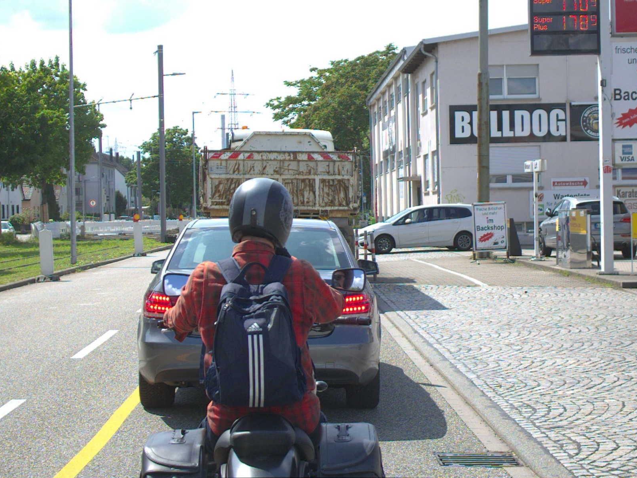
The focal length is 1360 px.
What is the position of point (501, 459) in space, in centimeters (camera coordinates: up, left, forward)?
(-138, -115, 862)

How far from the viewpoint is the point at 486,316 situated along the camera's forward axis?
60.9 ft

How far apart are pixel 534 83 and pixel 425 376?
38.2 meters

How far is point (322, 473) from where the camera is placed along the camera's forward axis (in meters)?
4.57

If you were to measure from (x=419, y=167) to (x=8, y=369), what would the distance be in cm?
5127

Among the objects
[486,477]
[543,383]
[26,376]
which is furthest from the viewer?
[26,376]

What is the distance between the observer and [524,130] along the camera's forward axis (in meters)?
49.6

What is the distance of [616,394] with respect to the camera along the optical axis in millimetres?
10869

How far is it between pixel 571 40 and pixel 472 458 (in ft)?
58.9

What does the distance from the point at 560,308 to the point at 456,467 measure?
37.1 feet

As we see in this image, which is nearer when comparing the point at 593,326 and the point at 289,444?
the point at 289,444

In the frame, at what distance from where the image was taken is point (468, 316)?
1899cm

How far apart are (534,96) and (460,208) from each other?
17.7ft

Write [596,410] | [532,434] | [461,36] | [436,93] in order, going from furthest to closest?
[436,93] > [461,36] > [596,410] > [532,434]

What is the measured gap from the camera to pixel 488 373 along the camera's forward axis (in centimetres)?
1258

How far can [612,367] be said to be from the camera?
1256 cm

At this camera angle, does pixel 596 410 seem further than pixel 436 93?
No

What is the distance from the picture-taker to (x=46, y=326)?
18.1 m

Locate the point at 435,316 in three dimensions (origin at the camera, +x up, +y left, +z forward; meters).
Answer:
(-1.06, -1.63, 18.99)

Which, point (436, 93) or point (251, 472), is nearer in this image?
point (251, 472)

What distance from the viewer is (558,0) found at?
83.6 ft

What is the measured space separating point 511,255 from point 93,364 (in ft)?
77.9

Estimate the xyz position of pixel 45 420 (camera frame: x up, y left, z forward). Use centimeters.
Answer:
(-133, 201, 1005)
